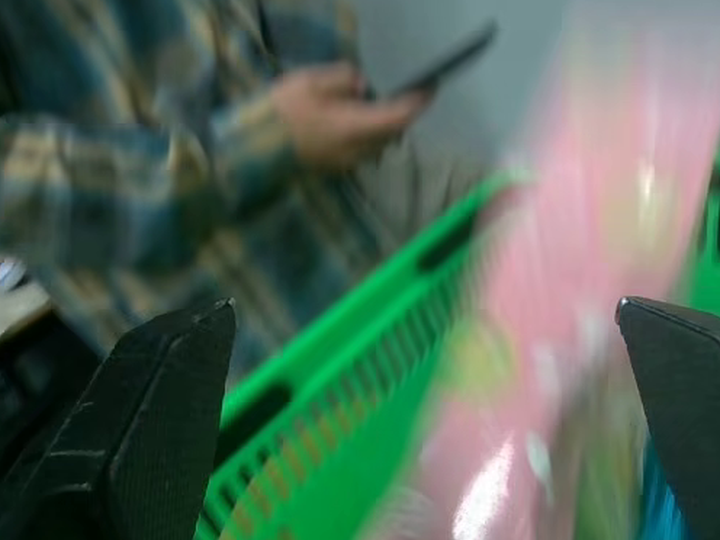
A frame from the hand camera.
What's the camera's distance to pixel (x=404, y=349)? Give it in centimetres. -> 37.0 centimetres
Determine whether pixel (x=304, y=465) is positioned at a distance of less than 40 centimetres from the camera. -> Yes
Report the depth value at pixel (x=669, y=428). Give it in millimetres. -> 86 millimetres
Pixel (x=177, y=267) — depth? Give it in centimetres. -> 50.4 centimetres
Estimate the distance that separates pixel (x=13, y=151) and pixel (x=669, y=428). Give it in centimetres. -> 46.8 centimetres
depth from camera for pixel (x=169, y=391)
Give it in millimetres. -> 74 millimetres
